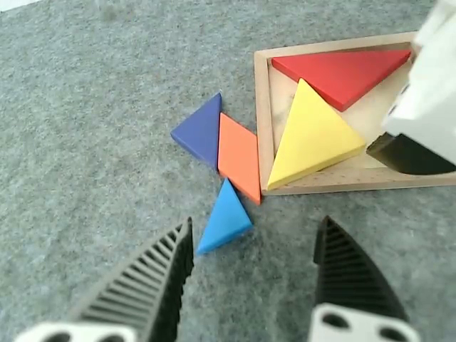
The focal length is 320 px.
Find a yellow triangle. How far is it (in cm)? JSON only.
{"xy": [311, 139], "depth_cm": 19.7}
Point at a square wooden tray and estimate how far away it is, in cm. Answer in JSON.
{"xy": [263, 121], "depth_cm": 21.7}
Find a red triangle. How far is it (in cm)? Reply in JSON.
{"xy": [342, 71], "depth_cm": 22.4}
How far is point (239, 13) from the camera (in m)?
0.285
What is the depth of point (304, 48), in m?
0.244
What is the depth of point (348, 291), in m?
0.090
